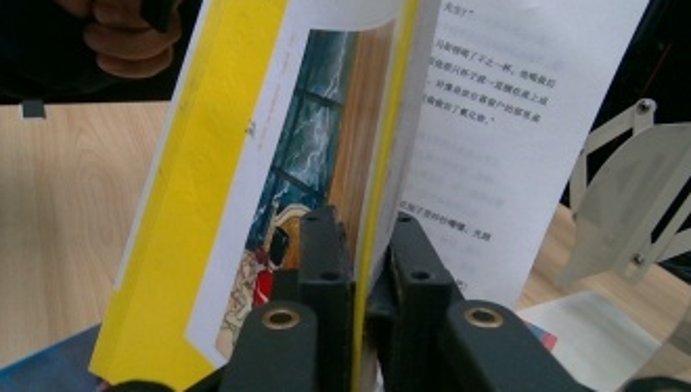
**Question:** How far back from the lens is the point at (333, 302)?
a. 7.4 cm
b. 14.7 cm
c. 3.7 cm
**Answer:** a

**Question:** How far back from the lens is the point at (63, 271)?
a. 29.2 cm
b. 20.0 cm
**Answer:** a

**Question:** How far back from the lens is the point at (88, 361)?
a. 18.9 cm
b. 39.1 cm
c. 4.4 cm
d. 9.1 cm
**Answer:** a

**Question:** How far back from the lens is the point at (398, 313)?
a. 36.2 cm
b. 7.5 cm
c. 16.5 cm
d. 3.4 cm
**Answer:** b

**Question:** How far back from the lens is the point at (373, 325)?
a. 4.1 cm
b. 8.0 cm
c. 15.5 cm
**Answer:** b

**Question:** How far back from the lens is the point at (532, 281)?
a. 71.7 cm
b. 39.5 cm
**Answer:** b

